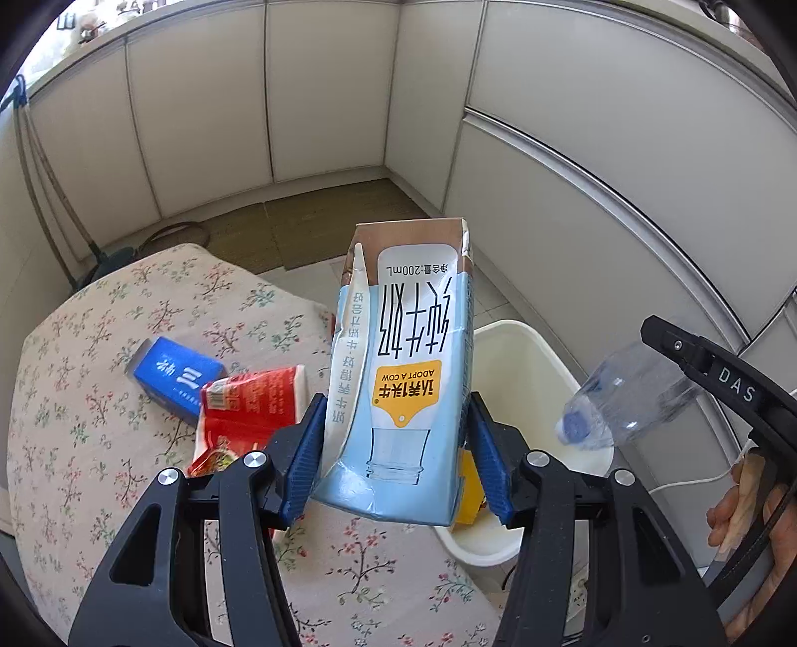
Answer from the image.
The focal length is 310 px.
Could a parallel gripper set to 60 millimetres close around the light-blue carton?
yes
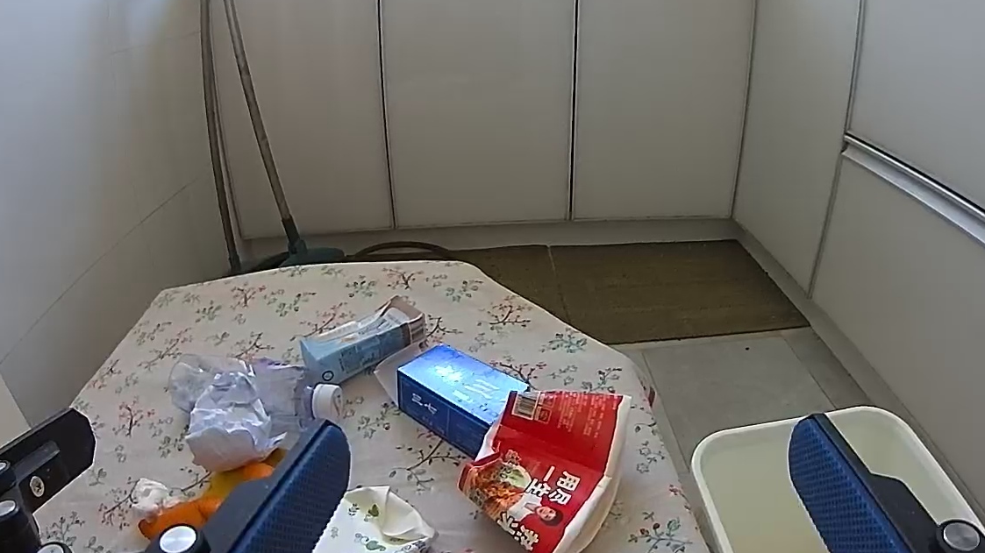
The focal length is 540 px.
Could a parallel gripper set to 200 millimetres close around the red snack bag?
yes
